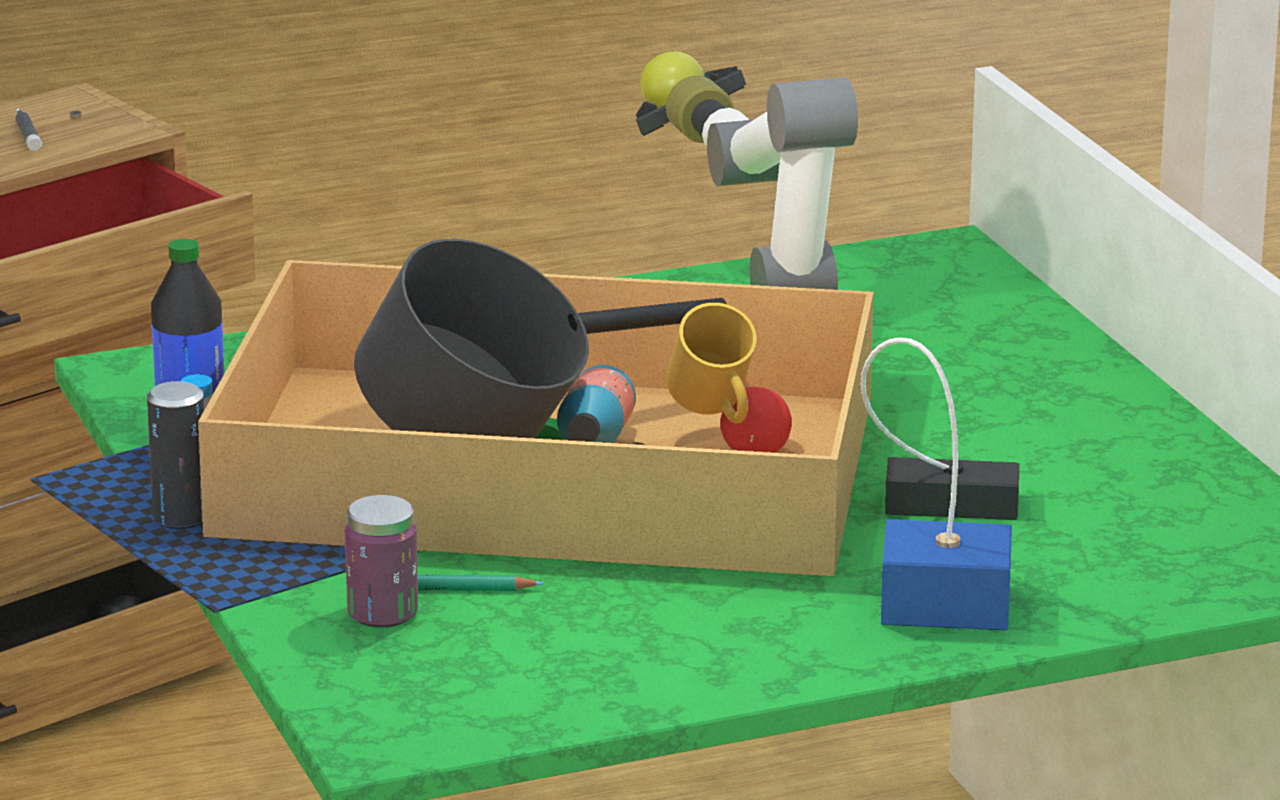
What's the straight distance from the bottle located at [597, 405] over to the jar located at [381, 561]?
(1) 22 centimeters
(2) 36 centimeters
2
is the pot located at [481, 342] nearer to camera compared to the point at [232, 326]
(1) Yes
(2) No
1
Figure out whether the marker located at [474, 582] or the point at [1107, 107] is nearer the camera.
(1) the marker located at [474, 582]
(2) the point at [1107, 107]
1
Can you tell me whether the point at [670, 539] or the point at [826, 231] is closer to the camera?
(1) the point at [670, 539]
(2) the point at [826, 231]
1
Tell me how far into the scene the bottle located at [597, 405] sits, measured from the camera.
(1) 409 centimeters
(2) 620 centimeters
1
I'm trying to figure out how much farther back the point at [377, 144] is than the point at [963, 556]. Any idea?
(1) 87 centimeters
(2) 164 centimeters
(3) 587 centimeters
(4) 310 centimeters
4
Depth estimate for the jar located at [381, 561], please.
(1) 204 centimeters
(2) 382 centimeters
2
Need depth of the point at [355, 328] from the camera.
(1) 435 centimeters
(2) 218 centimeters
(3) 866 centimeters
1
